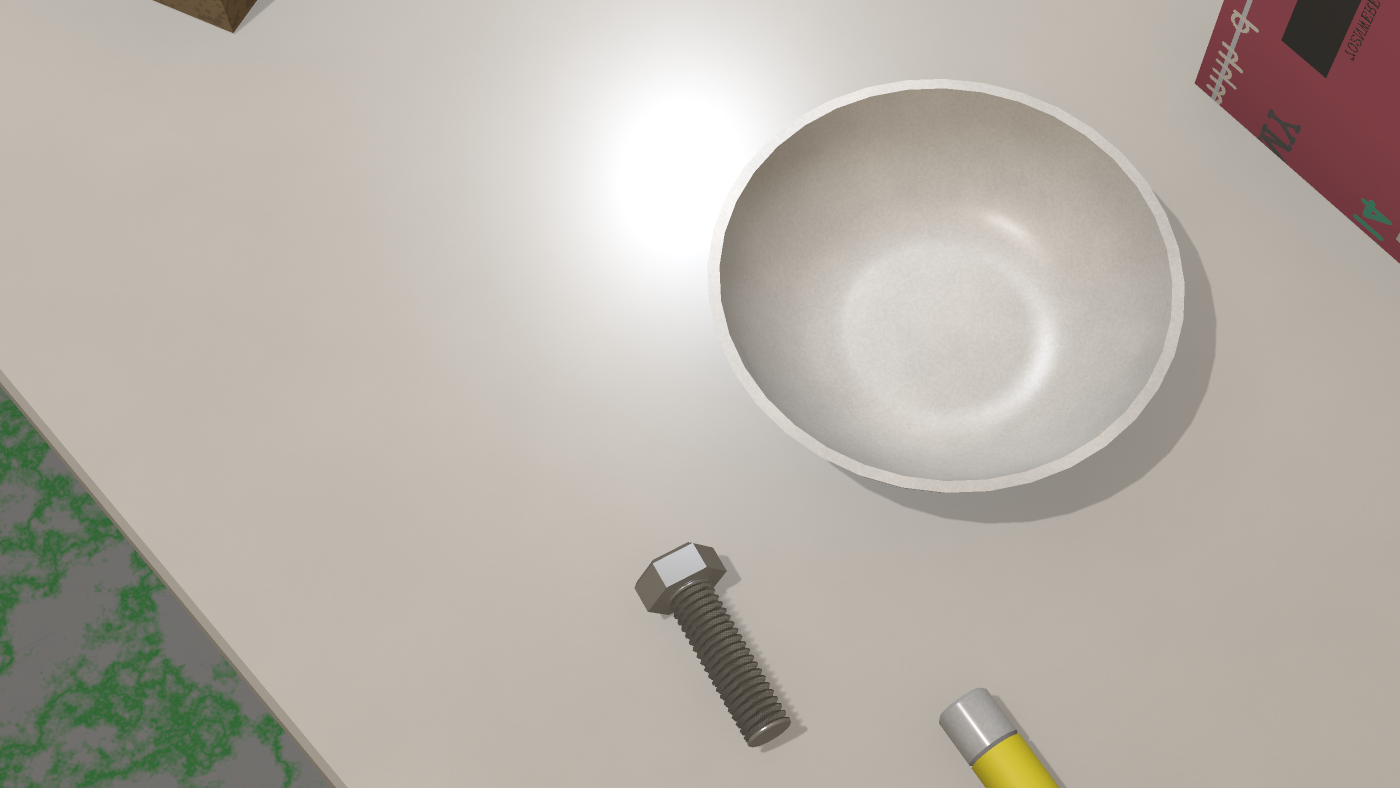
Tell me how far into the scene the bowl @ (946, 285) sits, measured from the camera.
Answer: 519 mm.
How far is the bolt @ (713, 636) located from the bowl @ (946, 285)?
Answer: 118 mm.
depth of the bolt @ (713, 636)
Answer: 466 mm.
